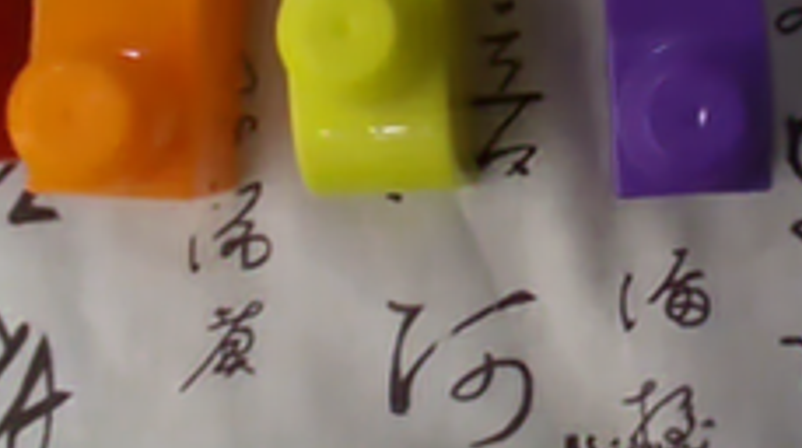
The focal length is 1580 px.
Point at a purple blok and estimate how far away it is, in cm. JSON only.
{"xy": [688, 22], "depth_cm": 30.0}
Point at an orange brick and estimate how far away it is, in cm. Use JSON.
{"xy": [127, 92], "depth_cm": 28.0}
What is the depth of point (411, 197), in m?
0.34
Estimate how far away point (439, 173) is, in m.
0.31
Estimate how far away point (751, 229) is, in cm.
33.5
